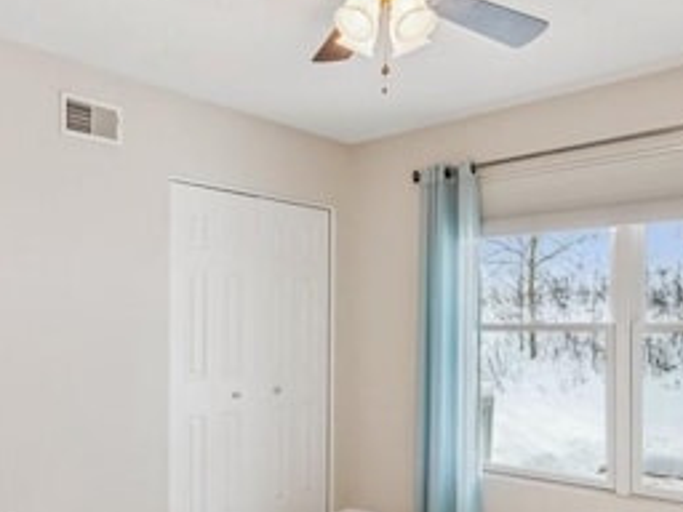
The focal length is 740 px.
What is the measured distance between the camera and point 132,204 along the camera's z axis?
3.59m

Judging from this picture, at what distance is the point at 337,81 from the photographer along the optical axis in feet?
12.1

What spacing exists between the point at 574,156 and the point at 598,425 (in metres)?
1.37

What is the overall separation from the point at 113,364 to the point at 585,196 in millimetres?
2465

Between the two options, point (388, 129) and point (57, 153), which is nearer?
point (57, 153)

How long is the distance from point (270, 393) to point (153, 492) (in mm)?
954

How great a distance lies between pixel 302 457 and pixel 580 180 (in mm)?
2274

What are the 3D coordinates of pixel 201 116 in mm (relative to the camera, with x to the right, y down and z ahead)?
(-741, -724, 3961)

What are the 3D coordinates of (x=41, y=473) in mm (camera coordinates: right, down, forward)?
(-1307, 954, 3135)

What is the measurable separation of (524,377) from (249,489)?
5.46 ft

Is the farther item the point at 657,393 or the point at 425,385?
the point at 425,385

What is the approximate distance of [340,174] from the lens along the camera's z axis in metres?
4.78

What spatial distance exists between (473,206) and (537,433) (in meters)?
1.28

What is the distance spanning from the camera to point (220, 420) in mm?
3980

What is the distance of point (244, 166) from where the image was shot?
418cm

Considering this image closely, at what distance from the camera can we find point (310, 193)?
15.0ft

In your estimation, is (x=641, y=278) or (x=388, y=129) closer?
(x=641, y=278)

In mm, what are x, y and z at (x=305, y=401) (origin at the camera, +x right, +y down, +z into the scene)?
(-224, 913, 4503)

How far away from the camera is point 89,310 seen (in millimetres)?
3376

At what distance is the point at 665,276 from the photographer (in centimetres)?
352

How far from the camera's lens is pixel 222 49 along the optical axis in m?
3.27
